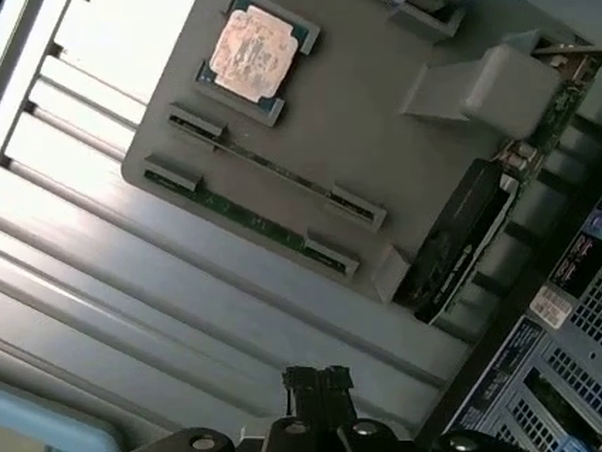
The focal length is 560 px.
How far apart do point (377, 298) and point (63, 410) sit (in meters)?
0.225

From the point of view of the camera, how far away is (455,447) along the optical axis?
0.102m

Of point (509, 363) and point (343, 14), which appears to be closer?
point (343, 14)

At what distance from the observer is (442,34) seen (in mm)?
303

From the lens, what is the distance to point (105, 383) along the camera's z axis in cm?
39.1

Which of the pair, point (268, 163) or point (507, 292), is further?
point (507, 292)

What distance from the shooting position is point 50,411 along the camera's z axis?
364 mm

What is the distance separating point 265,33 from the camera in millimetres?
318

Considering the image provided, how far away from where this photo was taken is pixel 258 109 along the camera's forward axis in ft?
1.085

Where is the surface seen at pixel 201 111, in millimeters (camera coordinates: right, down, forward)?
(-61, -70, 338)

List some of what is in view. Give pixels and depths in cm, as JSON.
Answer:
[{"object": "square silver processor", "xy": [252, 53], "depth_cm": 32.0}, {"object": "ram", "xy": [269, 165], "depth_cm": 34.0}]

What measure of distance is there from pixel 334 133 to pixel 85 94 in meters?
0.160

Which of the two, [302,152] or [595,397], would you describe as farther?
[302,152]

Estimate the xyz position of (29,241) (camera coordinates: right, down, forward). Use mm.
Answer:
(-183, 10, 368)

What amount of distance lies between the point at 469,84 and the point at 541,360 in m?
0.191

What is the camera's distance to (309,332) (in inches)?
15.24

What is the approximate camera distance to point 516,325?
0.370 metres

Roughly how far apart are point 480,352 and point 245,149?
0.204 meters
